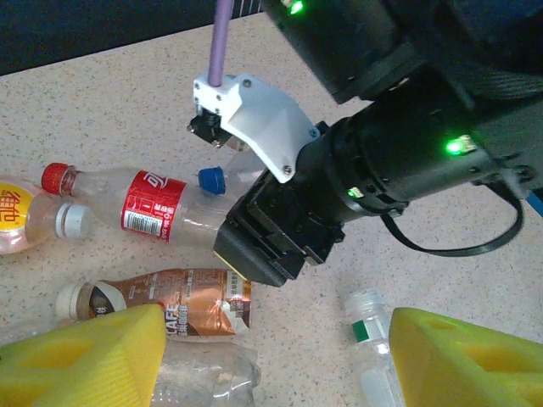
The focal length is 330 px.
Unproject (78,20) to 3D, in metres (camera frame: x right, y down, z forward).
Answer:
(-0.225, -0.213, 0.381)

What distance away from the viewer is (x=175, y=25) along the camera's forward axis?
46.8 centimetres

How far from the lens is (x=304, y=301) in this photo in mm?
358

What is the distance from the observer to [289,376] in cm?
32.2

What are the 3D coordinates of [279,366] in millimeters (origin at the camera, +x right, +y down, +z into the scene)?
(8, 161, 323)

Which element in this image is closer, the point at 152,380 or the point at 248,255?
the point at 152,380

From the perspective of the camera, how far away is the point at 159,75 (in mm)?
437

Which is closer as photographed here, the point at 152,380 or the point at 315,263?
the point at 152,380

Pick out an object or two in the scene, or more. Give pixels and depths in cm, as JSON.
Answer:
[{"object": "white-capped bottle", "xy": [370, 322], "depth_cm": 32.7}, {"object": "yellow-labelled bottle", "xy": [21, 216], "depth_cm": 26.5}]

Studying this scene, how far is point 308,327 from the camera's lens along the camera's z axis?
347mm

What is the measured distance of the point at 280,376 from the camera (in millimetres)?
320

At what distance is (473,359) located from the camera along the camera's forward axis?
0.06 m

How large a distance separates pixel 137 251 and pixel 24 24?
10.76 inches

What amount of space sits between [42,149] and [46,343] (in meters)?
0.36

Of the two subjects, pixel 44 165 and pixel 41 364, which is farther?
pixel 44 165

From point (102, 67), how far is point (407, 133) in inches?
16.33

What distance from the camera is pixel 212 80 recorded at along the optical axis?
179 mm

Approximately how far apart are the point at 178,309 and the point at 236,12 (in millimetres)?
460
